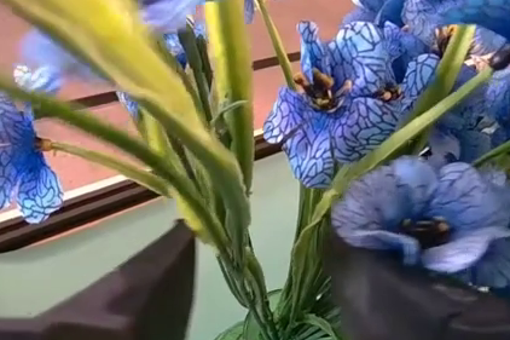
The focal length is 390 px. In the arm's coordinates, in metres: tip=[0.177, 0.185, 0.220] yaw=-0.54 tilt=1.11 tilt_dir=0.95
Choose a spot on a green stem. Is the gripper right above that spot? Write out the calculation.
Green stem: at (494, 154)
Going straight down, the gripper lands: below the image
Gap right in the image ~ 0.047 m
Gap up in the image ~ 0.003 m
Image right, in the arm's axes = (cos(yaw), sin(yaw)) = (cos(-0.54), sin(-0.54)) = (0.858, -0.514)
Image up, in the arm's axes = (-sin(yaw), cos(yaw)) = (0.514, 0.858)
Move = gap right * image right + gap up * image up = 0.047 * (0.858, -0.514) + 0.003 * (0.514, 0.858) = (0.042, -0.022) m
Target = tip + move = (0.177, 0.185) + (0.042, -0.022) = (0.219, 0.163) m
Distance to move = sqrt(0.042**2 + (-0.022)**2) = 0.047 m
Lined up (within 0.02 m)? 0.047 >= 0.02, so no
